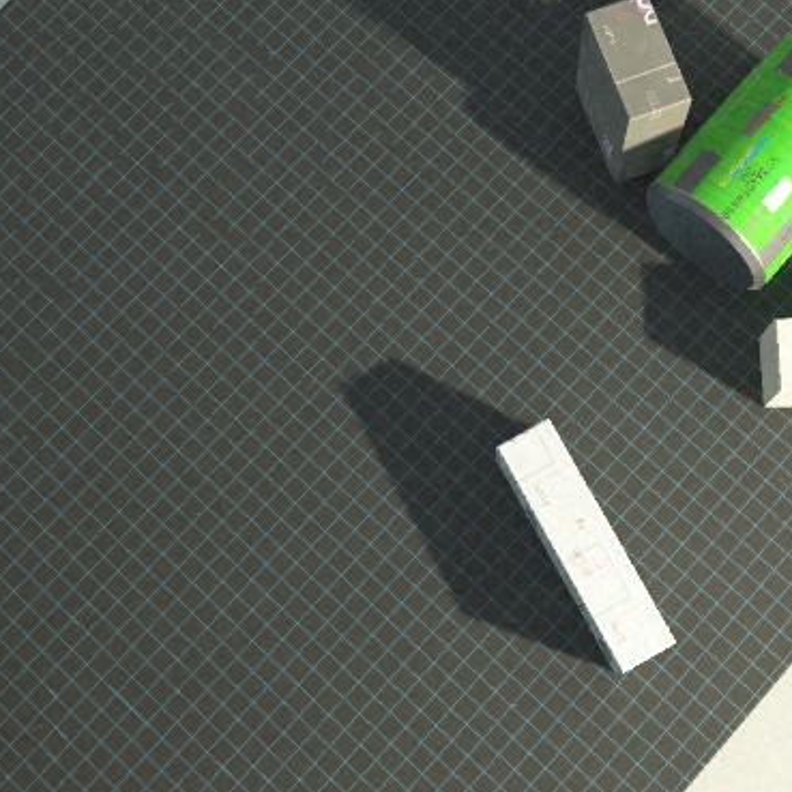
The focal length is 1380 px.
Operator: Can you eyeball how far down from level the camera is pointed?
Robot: about 78°
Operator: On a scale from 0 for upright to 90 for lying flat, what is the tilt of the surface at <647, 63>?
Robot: about 90°
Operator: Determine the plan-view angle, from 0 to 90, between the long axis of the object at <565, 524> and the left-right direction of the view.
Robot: about 62°
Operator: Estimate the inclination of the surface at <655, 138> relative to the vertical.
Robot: about 0°
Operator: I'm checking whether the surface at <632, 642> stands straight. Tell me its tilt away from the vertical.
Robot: about 90°
